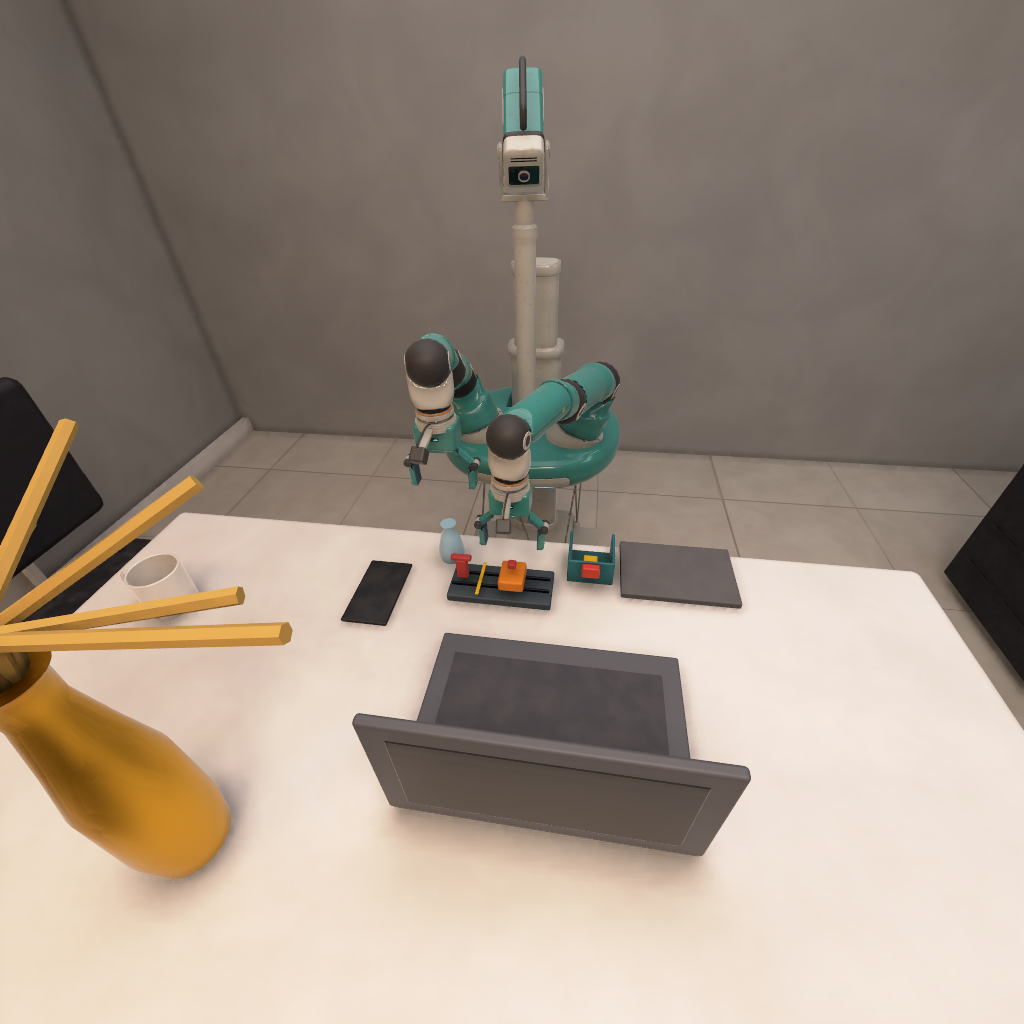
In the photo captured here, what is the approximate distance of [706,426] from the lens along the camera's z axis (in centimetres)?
258.6

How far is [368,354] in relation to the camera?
262.6 cm

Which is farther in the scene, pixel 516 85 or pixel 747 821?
pixel 516 85

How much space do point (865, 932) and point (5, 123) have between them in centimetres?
311.4

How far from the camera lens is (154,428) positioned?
95.70 inches

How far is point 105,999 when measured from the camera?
0.53 metres

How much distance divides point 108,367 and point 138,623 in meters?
1.87

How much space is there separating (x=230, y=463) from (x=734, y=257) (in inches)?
108.70

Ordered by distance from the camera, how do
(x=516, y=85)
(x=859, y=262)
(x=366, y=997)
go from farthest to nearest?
1. (x=859, y=262)
2. (x=516, y=85)
3. (x=366, y=997)

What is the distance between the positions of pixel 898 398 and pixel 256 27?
3146mm

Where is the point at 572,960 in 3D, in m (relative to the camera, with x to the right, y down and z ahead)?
(0.066, 0.493, 0.537)

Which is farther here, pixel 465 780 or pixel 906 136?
pixel 906 136

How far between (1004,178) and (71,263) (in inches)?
142.47

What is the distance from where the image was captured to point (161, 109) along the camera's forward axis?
207.0cm

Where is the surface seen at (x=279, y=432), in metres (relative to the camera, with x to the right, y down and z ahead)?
(-1.446, -0.494, 3.040)

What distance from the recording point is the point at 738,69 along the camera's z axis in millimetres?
1728

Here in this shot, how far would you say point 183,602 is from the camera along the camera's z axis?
38.8 centimetres

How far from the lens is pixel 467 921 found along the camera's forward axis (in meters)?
0.57

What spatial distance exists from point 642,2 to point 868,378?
178.1 centimetres

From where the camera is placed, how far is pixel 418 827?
64.3 centimetres

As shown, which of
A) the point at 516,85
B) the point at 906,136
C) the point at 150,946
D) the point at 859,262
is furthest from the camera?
the point at 859,262

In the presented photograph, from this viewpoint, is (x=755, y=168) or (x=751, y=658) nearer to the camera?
(x=751, y=658)

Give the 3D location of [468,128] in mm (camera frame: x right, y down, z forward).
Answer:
(-174, -1530, 1950)
